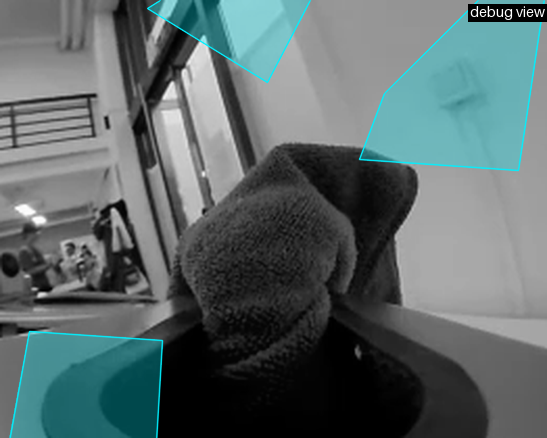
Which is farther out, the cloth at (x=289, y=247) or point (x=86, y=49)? point (x=86, y=49)
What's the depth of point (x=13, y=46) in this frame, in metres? 3.70 metres
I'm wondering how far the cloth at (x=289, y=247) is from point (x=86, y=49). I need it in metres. 5.95 metres
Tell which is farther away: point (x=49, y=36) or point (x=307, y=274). point (x=49, y=36)
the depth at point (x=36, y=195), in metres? 4.01 metres
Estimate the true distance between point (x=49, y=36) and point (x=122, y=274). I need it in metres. 4.09 metres
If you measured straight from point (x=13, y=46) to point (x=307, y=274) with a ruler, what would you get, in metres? 6.17 metres
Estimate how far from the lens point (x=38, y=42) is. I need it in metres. 3.93 metres
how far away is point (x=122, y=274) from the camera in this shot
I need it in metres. 3.68 metres
